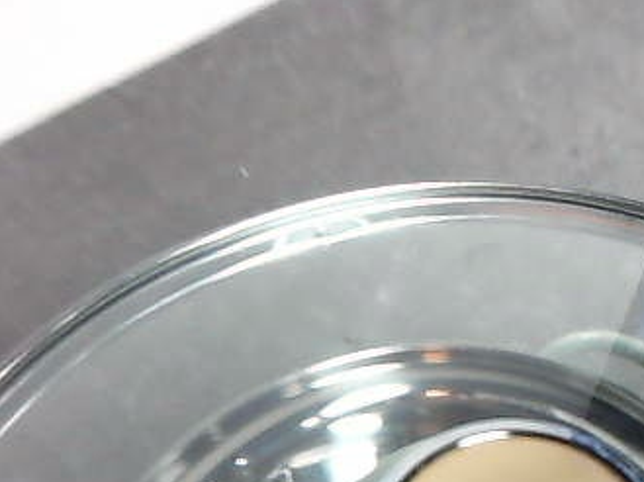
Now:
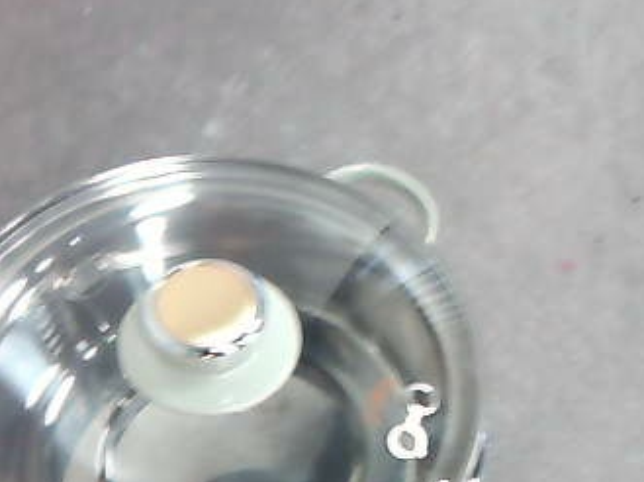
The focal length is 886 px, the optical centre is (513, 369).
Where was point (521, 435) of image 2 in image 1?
out of view
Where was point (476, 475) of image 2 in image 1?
out of view
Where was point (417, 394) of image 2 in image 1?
out of view
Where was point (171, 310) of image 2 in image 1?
out of view
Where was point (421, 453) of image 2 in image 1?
out of view
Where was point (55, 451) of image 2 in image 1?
out of view
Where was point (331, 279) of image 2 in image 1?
hidden
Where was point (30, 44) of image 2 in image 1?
[185, 213]
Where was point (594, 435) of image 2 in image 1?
out of view
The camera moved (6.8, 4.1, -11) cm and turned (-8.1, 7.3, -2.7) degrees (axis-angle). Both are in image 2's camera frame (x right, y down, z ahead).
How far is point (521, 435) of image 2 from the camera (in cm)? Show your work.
In image 1: out of view, so can't triangulate
Estimated depth ≈ 56.7 cm
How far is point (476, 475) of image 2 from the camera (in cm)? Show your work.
In image 1: out of view, so can't triangulate
Estimated depth ≈ 41.7 cm
